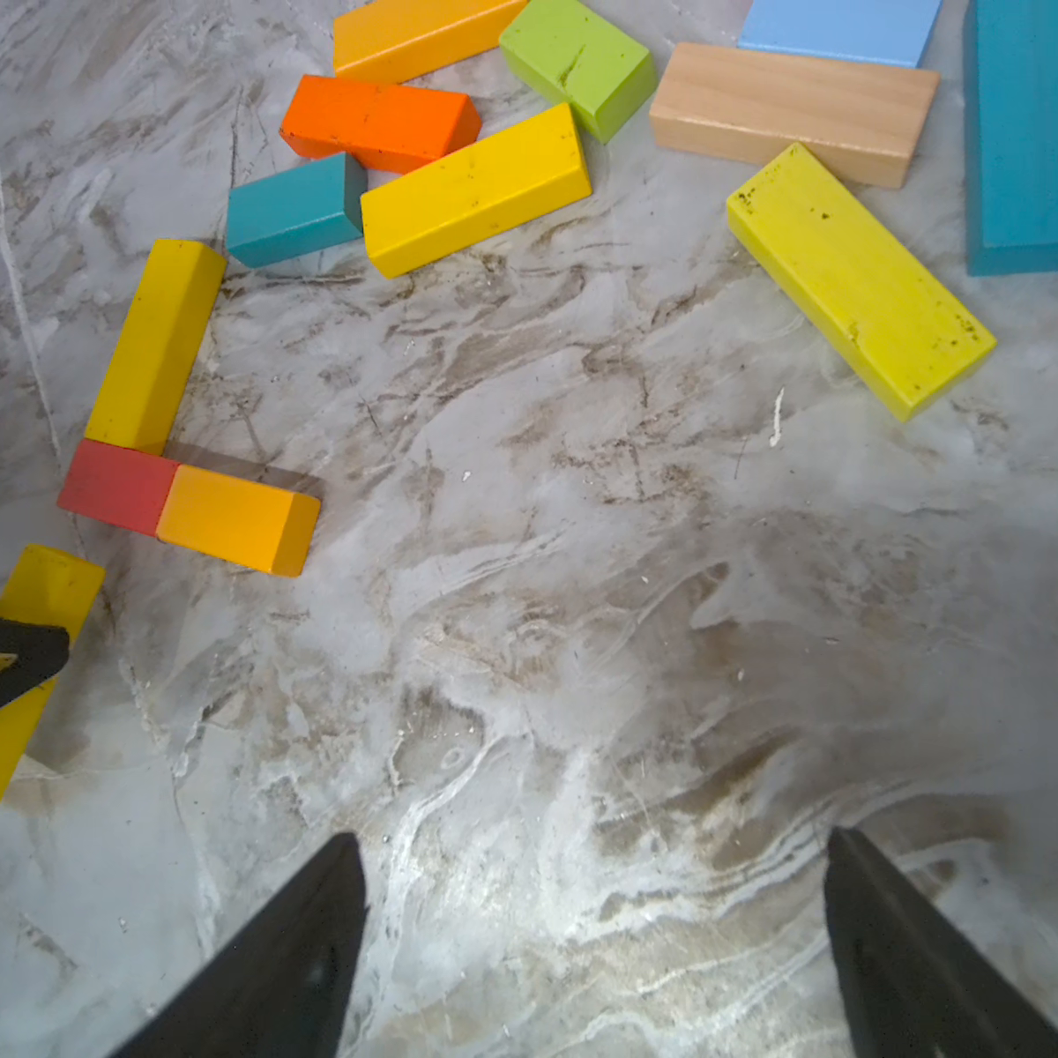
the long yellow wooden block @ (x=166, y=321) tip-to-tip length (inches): 3.5
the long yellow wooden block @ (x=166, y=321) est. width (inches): 1.3
